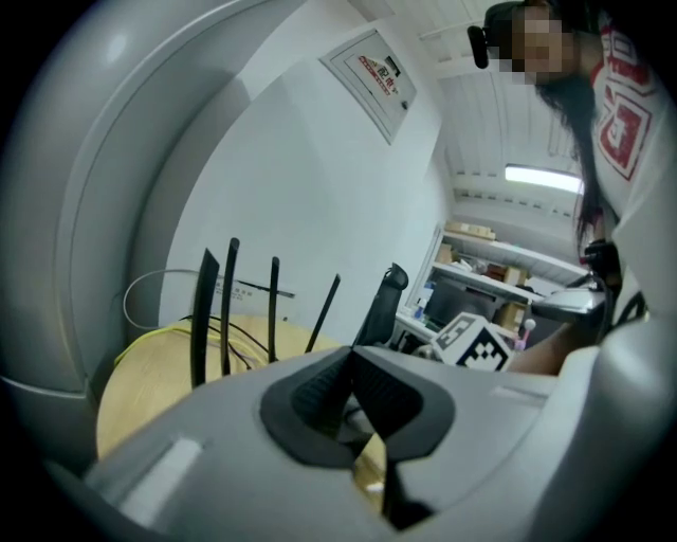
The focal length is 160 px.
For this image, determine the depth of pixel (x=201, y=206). 303 millimeters
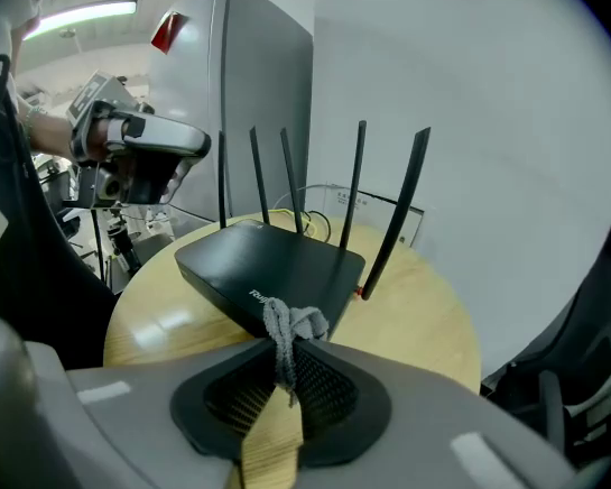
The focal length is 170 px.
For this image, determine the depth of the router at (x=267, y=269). 202 millimeters
